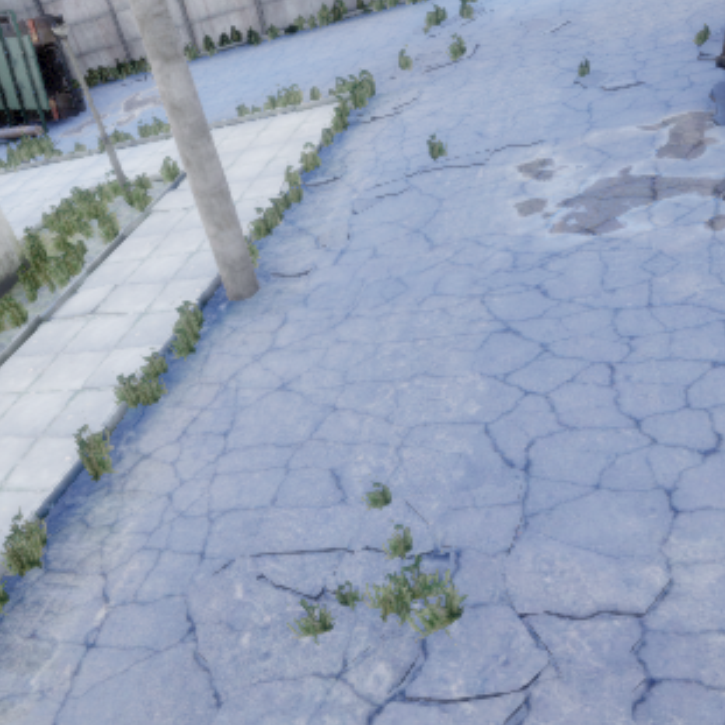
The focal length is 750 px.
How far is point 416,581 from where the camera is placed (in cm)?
562

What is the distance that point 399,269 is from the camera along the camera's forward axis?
35.3ft

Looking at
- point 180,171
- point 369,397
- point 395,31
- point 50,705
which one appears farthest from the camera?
point 395,31

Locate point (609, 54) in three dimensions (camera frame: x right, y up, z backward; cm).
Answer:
(448, 554, -1625)

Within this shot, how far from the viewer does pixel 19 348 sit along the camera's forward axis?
1154cm

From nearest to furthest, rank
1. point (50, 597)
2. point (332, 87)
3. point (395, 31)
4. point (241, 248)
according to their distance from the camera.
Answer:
point (50, 597) → point (241, 248) → point (332, 87) → point (395, 31)

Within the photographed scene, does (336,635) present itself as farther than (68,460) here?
No

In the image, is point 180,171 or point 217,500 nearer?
point 217,500

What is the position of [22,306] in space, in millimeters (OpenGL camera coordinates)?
(-5703, 906, -12209)

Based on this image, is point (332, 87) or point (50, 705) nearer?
point (50, 705)

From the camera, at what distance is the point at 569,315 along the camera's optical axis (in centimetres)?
884

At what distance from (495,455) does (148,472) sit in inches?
146

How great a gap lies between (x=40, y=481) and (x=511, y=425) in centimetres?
531

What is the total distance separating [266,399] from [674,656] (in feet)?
16.9

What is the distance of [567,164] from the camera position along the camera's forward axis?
12.4 m

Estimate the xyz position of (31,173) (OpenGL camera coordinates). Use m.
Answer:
(-9.21, 5.08, -20.91)

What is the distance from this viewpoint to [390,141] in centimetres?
1536

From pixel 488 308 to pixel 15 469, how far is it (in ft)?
19.8

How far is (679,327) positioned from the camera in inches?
323

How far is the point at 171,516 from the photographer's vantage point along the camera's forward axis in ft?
23.8

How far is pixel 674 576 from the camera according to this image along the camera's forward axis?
5.56m

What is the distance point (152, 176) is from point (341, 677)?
14.2 meters

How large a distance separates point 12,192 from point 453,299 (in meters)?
14.9
